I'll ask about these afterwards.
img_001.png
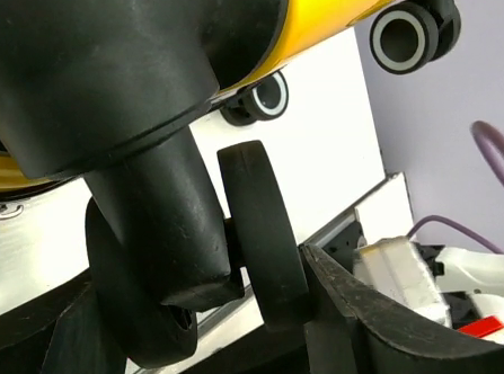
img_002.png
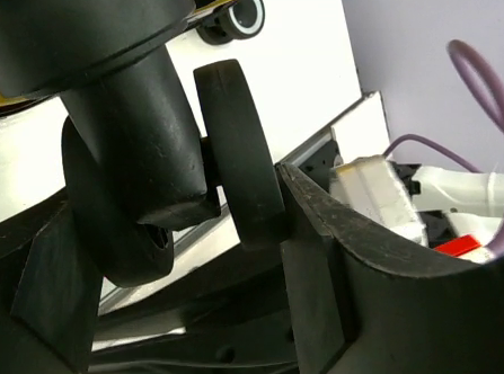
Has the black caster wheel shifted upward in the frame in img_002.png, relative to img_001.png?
yes
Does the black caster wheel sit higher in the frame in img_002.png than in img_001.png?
yes
